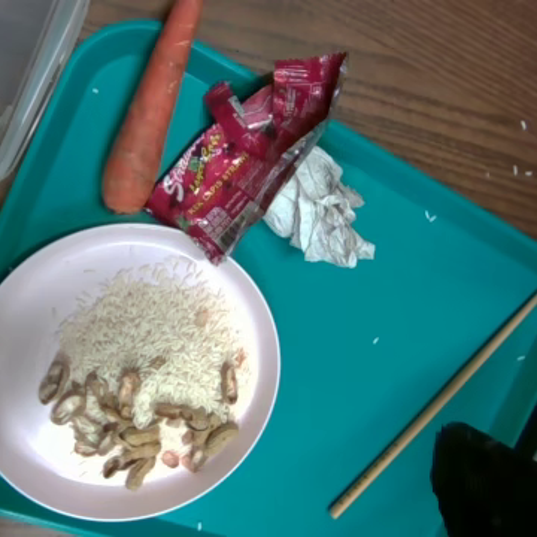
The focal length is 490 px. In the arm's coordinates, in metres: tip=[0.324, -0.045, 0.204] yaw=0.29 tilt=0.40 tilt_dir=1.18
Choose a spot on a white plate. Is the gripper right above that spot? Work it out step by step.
White plate: at (61, 273)
Going straight down, the gripper lands at: (113, 276)
Error right in the picture: about -0.030 m
Error up in the picture: about 0.003 m
Picture right, in the arm's axes = (cos(yaw), sin(yaw)) = (cos(0.29), sin(0.29)) = (0.958, 0.286)
Picture up, in the arm's axes = (-sin(yaw), cos(yaw)) = (-0.286, 0.958)
Move = error right * picture right + error up * picture up = -0.030 * (0.958, 0.286) + 0.003 * (-0.286, 0.958) = (-0.030, -0.006) m
Goal = tip + move = (0.324, -0.045) + (-0.030, -0.006) = (0.294, -0.051) m
Distance to move = sqrt((-0.030)^2 + (-0.006)^2) = 0.031 m
Lined up (within 0.02 m)? 0.031 >= 0.02, so no
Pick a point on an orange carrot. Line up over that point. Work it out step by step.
Orange carrot: at (132, 169)
Going straight down, the gripper lands at: (113, 276)
Error right in the picture: about 0.009 m
Error up in the picture: about 0.062 m
Picture right, in the arm's axes = (cos(yaw), sin(yaw)) = (cos(0.29), sin(0.29)) = (0.958, 0.286)
Picture up, in the arm's axes = (-sin(yaw), cos(yaw)) = (-0.286, 0.958)
Move = error right * picture right + error up * picture up = 0.009 * (0.958, 0.286) + 0.062 * (-0.286, 0.958) = (-0.009, 0.062) m
Goal = tip + move = (0.324, -0.045) + (-0.009, 0.062) = (0.315, 0.017) m
Distance to move = sqrt((-0.009)^2 + 0.062^2) = 0.063 m
Lined up already (within 0.02 m)? 0.063 >= 0.02, so no
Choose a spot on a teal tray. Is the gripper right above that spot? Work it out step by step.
Teal tray: at (427, 299)
Going straight down, the gripper lands at: (113, 276)
Error right in the picture: about 0.228 m
Error up in the picture: about -0.024 m
Picture right, in the arm's axes = (cos(yaw), sin(yaw)) = (cos(0.29), sin(0.29)) = (0.958, 0.286)
Picture up, in the arm's axes = (-sin(yaw), cos(yaw)) = (-0.286, 0.958)
Move = error right * picture right + error up * picture up = 0.228 * (0.958, 0.286) + (-0.024) * (-0.286, 0.958) = (0.225, 0.042) m
Goal = tip + move = (0.324, -0.045) + (0.225, 0.042) = (0.549, -0.003) m
Distance to move = sqrt(0.225^2 + 0.042^2) = 0.229 m
Lined up (within 0.02 m)? 0.229 >= 0.02, so no
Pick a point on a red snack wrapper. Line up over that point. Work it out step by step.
Red snack wrapper: at (214, 194)
Going straight down, the gripper lands at: (113, 276)
Error right in the picture: about 0.059 m
Error up in the picture: about 0.049 m
Picture right, in the arm's axes = (cos(yaw), sin(yaw)) = (cos(0.29), sin(0.29)) = (0.958, 0.286)
Picture up, in the arm's axes = (-sin(yaw), cos(yaw)) = (-0.286, 0.958)
Move = error right * picture right + error up * picture up = 0.059 * (0.958, 0.286) + 0.049 * (-0.286, 0.958) = (0.043, 0.064) m
Goal = tip + move = (0.324, -0.045) + (0.043, 0.064) = (0.367, 0.019) m
Distance to move = sqrt(0.043^2 + 0.064^2) = 0.077 m
Lined up already (within 0.02 m)? 0.077 >= 0.02, so no
